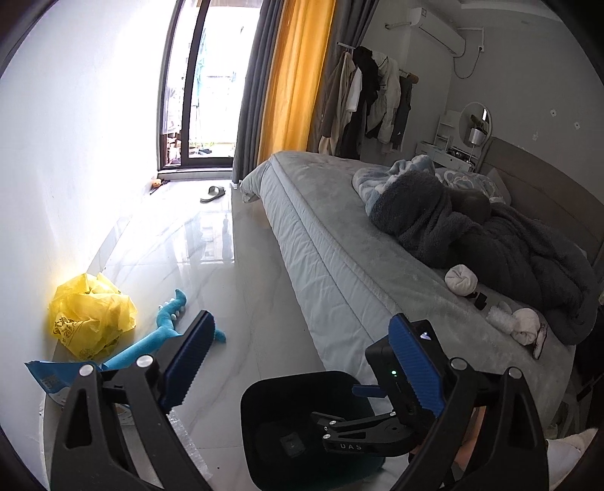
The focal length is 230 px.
### What depth would a depth sensor at the camera report for the point at 435,325? Measure in centimeters. Format: JSON
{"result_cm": 30.1}

### Say whether the slipper seen at 213,193 is located less than 380 centimetres from the camera that shot this. Format: JSON
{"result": true}

### Could you check which is nearer to the camera, the point at 325,338 or the point at 134,151? Format: JSON
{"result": "point at 325,338"}

### Need the farther of the point at 286,380 and the point at 422,141 from the camera. Format: JSON
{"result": "point at 422,141"}

### Along the viewing direction, how far away is the point at 435,110? Measure in centimeters. Format: JSON
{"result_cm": 202.3}

### How far is the point at 315,164 from me, looking through this camera? Measure in centimeters. Format: JSON
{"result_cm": 97.7}

### So how far is the slipper seen at 213,193 from the point at 325,338? Measure in centimeters. Format: JSON
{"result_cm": 145.5}

